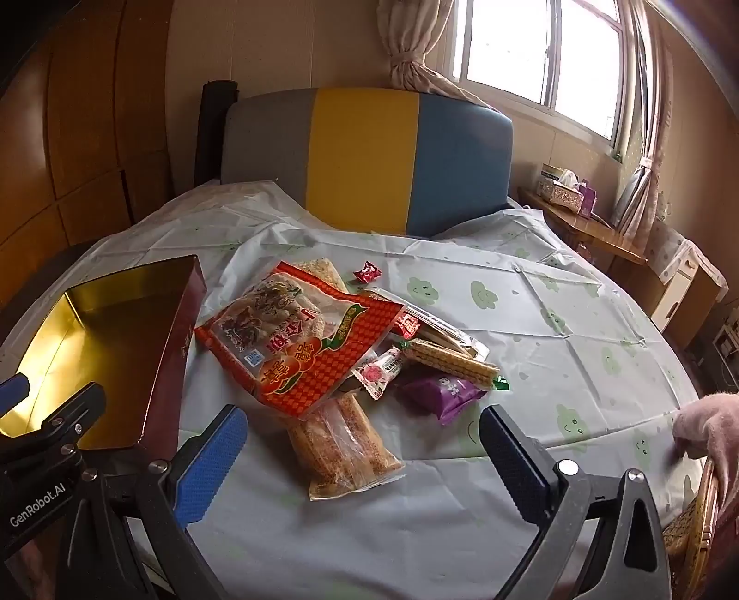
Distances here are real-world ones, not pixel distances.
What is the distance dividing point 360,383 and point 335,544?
13.6 cm

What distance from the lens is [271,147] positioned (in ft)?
2.804

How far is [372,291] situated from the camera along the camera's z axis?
0.360 m

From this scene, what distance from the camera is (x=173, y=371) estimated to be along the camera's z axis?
210 millimetres

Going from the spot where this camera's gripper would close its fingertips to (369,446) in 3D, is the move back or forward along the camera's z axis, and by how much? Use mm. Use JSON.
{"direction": "forward", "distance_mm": 62}

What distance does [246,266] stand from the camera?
39.7 cm

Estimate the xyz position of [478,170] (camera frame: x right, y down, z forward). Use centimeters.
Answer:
(41.3, -54.3, 84.7)

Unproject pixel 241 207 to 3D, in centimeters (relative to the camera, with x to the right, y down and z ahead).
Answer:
(-27.9, -26.5, 57.3)

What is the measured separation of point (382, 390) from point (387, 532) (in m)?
0.119

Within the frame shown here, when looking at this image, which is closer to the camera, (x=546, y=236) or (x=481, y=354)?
(x=481, y=354)

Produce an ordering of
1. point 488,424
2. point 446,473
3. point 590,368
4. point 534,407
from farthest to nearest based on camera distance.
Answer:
point 590,368 → point 534,407 → point 446,473 → point 488,424

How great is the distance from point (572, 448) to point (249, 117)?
4.146 ft

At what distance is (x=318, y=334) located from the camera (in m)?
0.247

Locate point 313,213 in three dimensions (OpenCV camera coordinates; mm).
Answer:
(-178, -397, 968)

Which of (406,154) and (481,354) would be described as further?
(406,154)

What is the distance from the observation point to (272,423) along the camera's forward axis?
217mm

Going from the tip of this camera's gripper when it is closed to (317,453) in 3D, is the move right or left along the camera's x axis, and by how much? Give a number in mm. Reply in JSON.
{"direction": "left", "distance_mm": 33}

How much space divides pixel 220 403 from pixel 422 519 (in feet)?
0.631

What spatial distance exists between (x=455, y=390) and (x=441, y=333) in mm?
93

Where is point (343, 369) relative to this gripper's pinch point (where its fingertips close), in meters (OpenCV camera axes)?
(-0.016, -0.001, 0.086)

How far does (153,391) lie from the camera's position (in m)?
0.165

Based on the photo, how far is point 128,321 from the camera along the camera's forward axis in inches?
11.33

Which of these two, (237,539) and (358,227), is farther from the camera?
(358,227)

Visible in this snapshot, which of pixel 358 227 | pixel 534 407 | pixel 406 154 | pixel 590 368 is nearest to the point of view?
pixel 534 407

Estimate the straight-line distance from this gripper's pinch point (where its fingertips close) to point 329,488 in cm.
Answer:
8.8

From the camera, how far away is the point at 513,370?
0.287m

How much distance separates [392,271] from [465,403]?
244 mm
